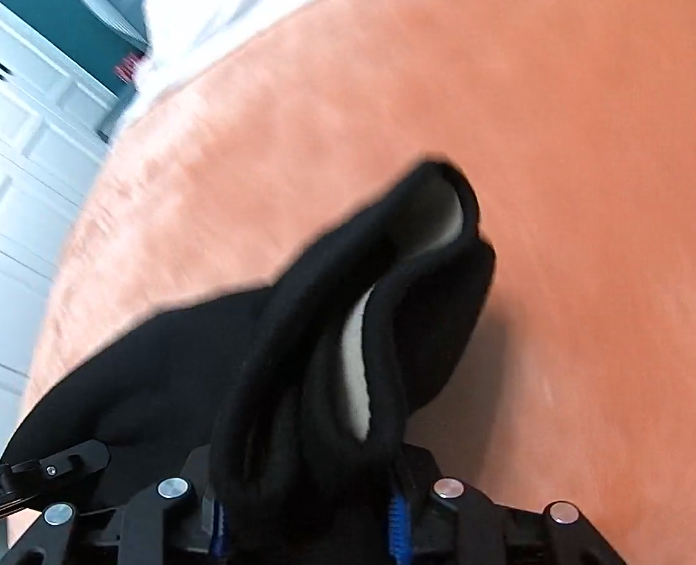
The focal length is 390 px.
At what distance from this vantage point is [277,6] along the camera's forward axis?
790 millimetres

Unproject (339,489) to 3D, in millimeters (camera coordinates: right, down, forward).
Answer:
(-2, 56, 97)

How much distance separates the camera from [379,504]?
0.10 meters

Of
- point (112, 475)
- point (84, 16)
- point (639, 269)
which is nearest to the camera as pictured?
point (112, 475)

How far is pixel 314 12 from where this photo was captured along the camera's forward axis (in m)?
0.70

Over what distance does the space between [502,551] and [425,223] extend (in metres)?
0.11

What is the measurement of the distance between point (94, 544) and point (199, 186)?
0.54m

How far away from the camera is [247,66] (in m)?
0.71

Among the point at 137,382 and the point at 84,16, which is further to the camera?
the point at 84,16

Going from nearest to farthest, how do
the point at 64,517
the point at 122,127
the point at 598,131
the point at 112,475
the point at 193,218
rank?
the point at 64,517 < the point at 112,475 < the point at 598,131 < the point at 193,218 < the point at 122,127

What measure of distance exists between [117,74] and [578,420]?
236.6 centimetres

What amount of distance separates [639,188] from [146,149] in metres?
0.90

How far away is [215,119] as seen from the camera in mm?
634

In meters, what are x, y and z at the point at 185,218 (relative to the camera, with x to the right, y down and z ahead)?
(-0.223, -0.092, 0.504)

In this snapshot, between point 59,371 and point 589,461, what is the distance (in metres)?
0.70

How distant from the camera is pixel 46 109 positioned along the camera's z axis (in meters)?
1.32

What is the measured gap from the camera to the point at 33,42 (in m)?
1.26

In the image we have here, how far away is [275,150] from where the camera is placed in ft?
1.53

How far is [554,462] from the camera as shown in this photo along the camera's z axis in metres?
0.17

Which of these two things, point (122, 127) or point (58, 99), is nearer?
point (122, 127)

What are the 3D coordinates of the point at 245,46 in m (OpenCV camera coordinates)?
(-0.234, -0.581, 0.808)

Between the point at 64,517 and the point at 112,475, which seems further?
the point at 112,475

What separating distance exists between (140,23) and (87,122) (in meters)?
0.60
